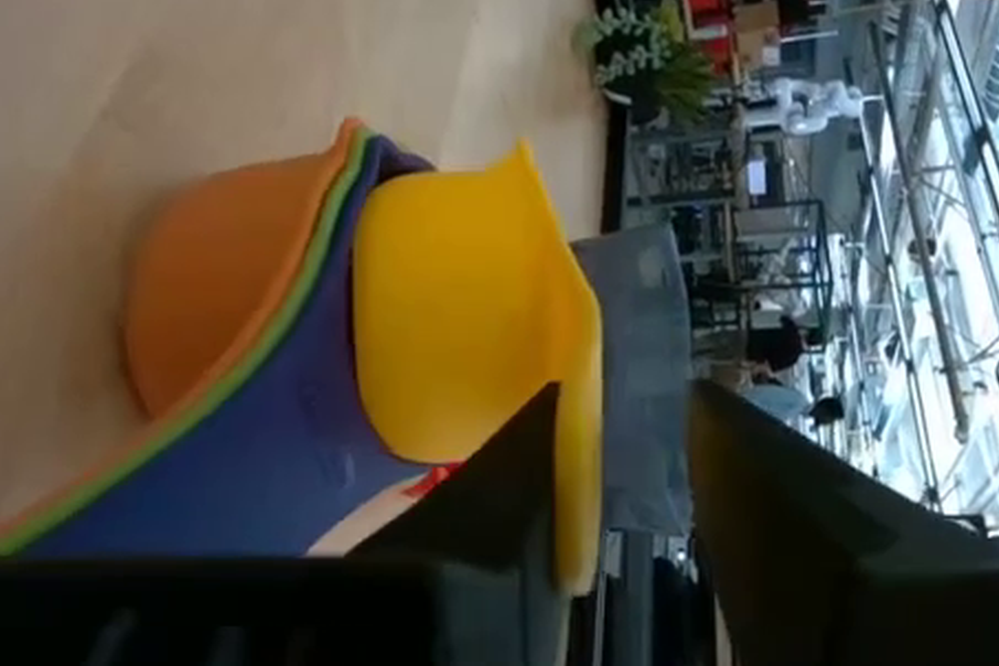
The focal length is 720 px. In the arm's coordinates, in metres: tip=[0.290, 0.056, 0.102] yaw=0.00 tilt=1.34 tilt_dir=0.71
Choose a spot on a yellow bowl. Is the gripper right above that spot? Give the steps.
Yellow bowl: pixel (475, 296)
Where the gripper would land: (317, 420)
Gap right in the picture ≈ 0.010 m
Gap up in the picture ≈ 0.024 m
Picture right, in the arm's axes = (cos(yaw), sin(yaw)) = (cos(0.00), sin(0.00)) = (1.000, 0.000)
Picture up, in the arm's axes = (-sin(yaw), cos(yaw)) = (0.000, 1.000)
Move = gap right · picture right + gap up · picture up = 0.010 · (1.000, 0.000) + 0.024 · (0.000, 1.000) = (0.010, 0.024) m
Goal = tip + move = (0.290, 0.056) + (0.010, 0.024) = (0.300, 0.080) m
Length of the move = √(0.010² + 0.024²) = 0.026 m
Lined up (within 0.02 m)? 0.026 ≥ 0.02, so no
